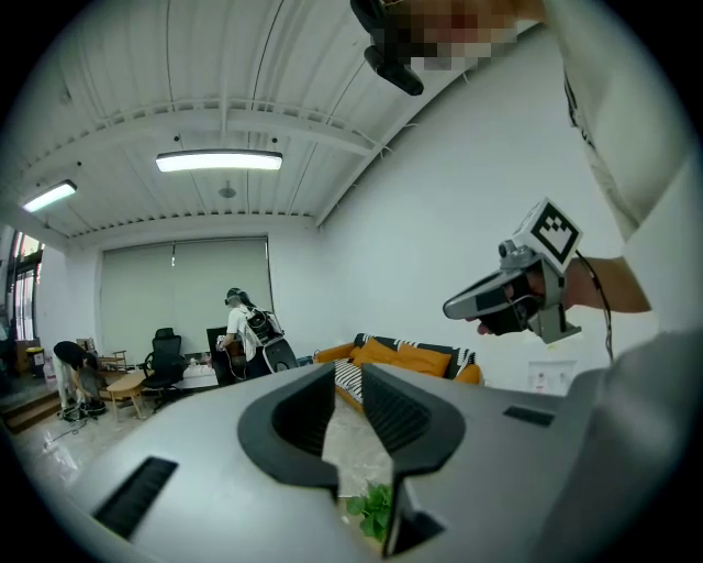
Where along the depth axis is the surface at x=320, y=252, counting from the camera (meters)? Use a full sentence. The estimated depth of the surface at x=320, y=252 from the camera is 3.351 m.
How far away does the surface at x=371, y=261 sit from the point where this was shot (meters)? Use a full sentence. The surface at x=371, y=261 lies at roughly 2.109 m from the camera.
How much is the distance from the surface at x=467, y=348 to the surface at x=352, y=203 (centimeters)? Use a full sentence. The distance separating the surface at x=467, y=348 and the surface at x=352, y=203 is roughly 233.2 cm.
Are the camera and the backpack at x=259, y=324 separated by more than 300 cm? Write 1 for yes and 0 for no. 0
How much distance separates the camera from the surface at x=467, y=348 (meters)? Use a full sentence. The depth of the surface at x=467, y=348 is 1.135 m.
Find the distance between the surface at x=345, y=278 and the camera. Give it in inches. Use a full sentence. The surface at x=345, y=278 has a depth from the camera of 107.3 in.
